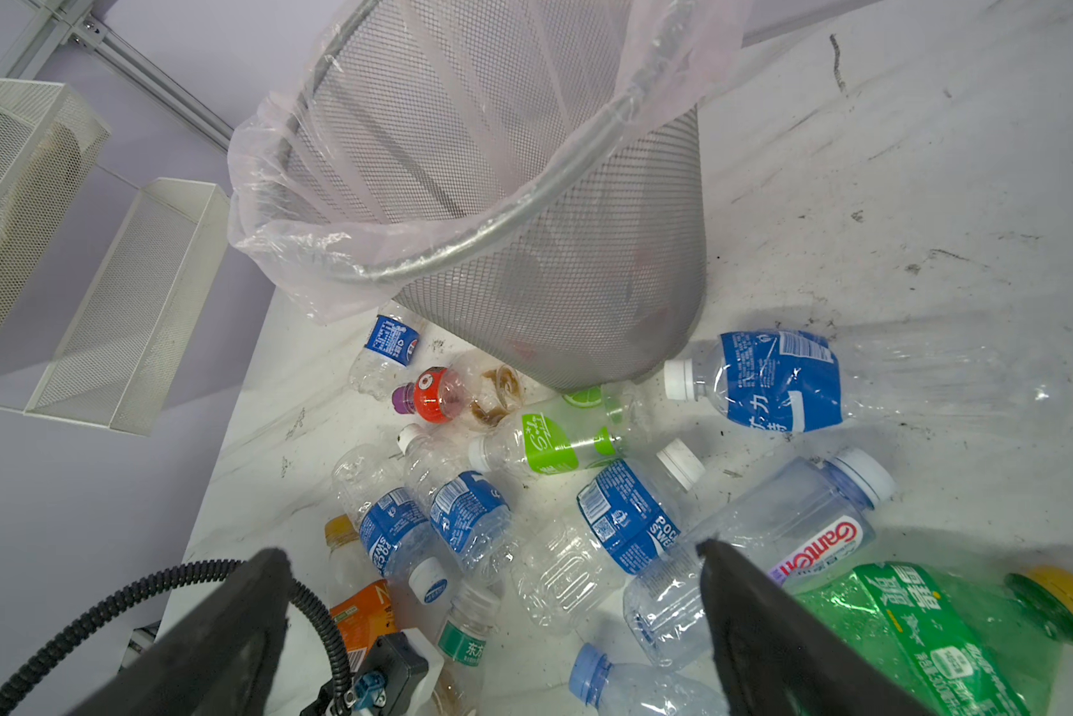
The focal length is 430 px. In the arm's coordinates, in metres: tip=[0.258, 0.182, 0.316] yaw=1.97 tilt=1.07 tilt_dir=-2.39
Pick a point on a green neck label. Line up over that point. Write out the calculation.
Green neck label: at (949, 658)
Spot straight below the gripper: (700, 570)
Gap right in the image ≈ 0.115 m
Gap up in the image ≈ -0.038 m
Image right, in the arm's axes = (cos(yaw), sin(yaw)) = (cos(1.97), sin(1.97)) = (-0.389, 0.921)
Image up, in the arm's axes = (-sin(yaw), cos(yaw)) = (-0.921, -0.389)
Move = gap right × image right + gap up × image up = 0.115 × (-0.389, 0.921) + (-0.038) × (-0.921, -0.389) = (-0.010, 0.121) m
New position = tip + move = (0.258, 0.182) + (-0.010, 0.121) = (0.248, 0.303) m
Length of the move = √((-0.010)² + 0.121²) = 0.121 m
Already lined up (within 0.02 m)? 0.121 ≥ 0.02, so no
